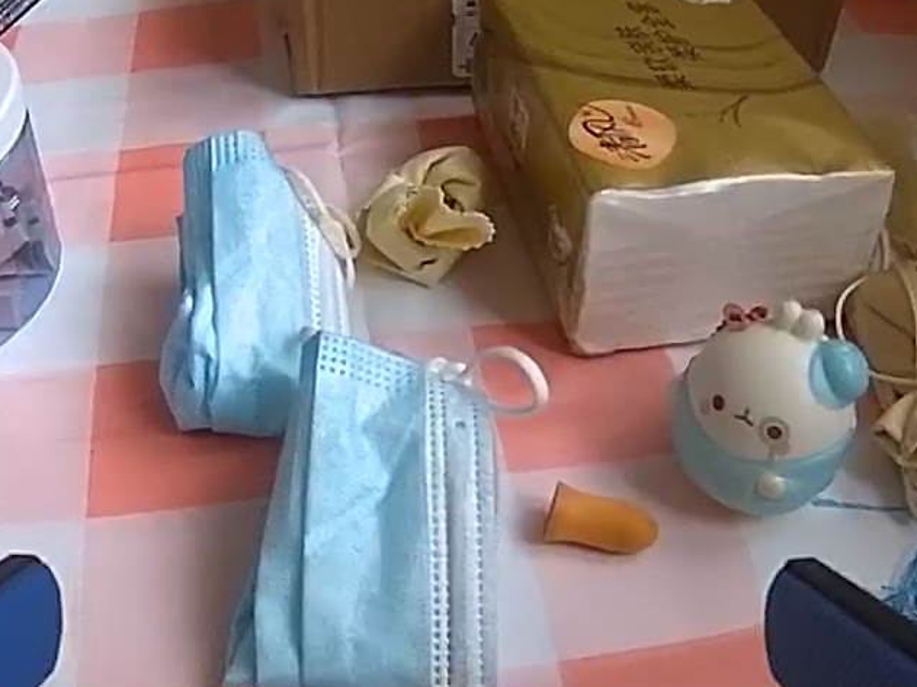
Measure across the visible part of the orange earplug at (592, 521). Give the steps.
Real span ≈ 2.8 cm
Edge pixels: (548, 510), (657, 538)
Span in the image = √((657 − 548)² + (538 − 510)²) = 113 px
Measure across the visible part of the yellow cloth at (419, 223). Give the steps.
Real span ≈ 4.3 cm
Edge pixels: (375, 259), (484, 170)
Span in the image = √((484 − 375)² + (259 − 170)²) = 141 px
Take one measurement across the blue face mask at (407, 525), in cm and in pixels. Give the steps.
Real span ≈ 5.0 cm
Edge pixels: (270, 501), (495, 541)
Span in the image = √((495 − 270)² + (541 − 501)²) = 229 px
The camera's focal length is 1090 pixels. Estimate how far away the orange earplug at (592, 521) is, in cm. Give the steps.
Distance from the camera = focal length × real span ÷ span in the image = 1090 × 2.8 ÷ 113 = 27.0 cm
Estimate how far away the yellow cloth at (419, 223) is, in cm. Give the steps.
Distance from the camera = focal length × real span ÷ span in the image = 1090 × 4.3 ÷ 141 = 33.2 cm
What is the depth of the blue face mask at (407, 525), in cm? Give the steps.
Distance from the camera = focal length × real span ÷ span in the image = 1090 × 5.0 ÷ 229 = 23.8 cm
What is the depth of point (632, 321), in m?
0.305
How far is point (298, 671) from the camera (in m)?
0.221
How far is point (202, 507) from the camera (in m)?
0.272
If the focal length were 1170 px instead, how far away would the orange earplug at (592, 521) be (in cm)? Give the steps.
Distance from the camera = focal length × real span ÷ span in the image = 1170 × 2.8 ÷ 113 = 29.0 cm
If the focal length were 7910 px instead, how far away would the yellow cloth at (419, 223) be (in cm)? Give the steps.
Distance from the camera = focal length × real span ÷ span in the image = 7910 × 4.3 ÷ 141 = 241.2 cm
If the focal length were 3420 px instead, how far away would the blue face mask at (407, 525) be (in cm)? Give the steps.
Distance from the camera = focal length × real span ÷ span in the image = 3420 × 5.0 ÷ 229 = 74.7 cm
